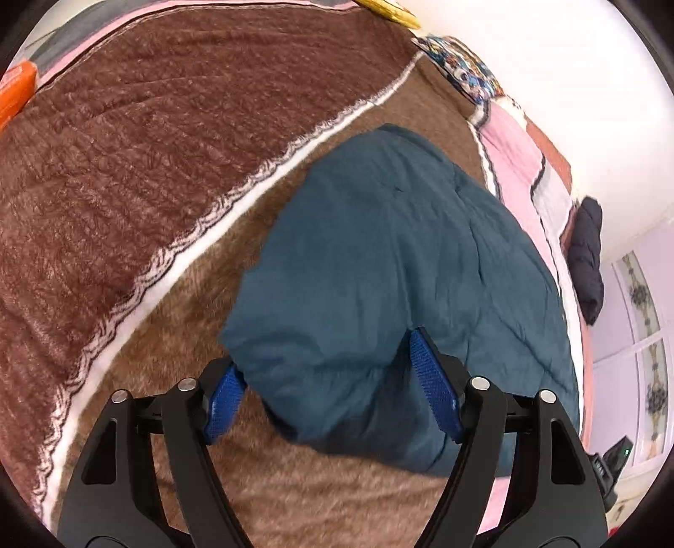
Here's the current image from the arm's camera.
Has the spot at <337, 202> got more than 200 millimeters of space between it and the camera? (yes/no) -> no
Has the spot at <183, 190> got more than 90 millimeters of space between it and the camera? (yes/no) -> yes
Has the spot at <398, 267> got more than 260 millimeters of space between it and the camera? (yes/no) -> no
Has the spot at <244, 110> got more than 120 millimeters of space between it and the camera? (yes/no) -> yes
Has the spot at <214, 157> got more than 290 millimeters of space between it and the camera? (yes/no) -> no
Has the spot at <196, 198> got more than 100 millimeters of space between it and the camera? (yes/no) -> yes
